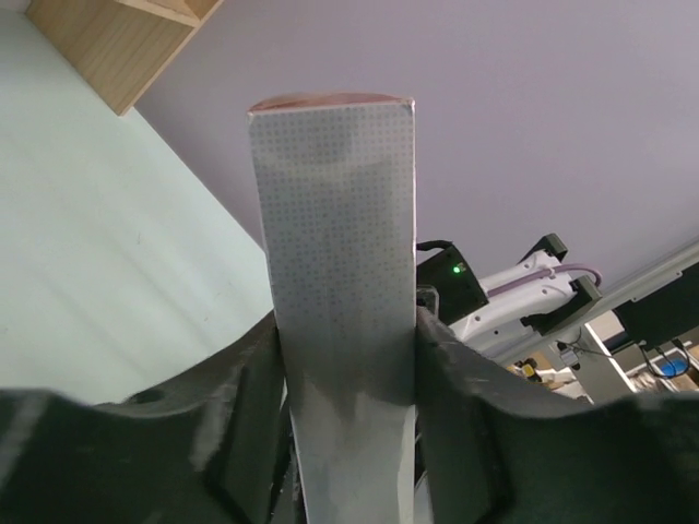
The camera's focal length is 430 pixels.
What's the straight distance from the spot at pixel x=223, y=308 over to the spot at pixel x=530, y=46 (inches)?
Close to 26.6 in.
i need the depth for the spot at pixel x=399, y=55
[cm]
It's about 75.9 cm away.
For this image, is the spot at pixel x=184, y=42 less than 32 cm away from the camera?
no
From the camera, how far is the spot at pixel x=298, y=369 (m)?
It's about 0.130 m away.
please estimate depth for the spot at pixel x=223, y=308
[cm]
It's about 63.4 cm away.
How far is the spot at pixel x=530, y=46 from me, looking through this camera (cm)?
Close to 73.4 cm.
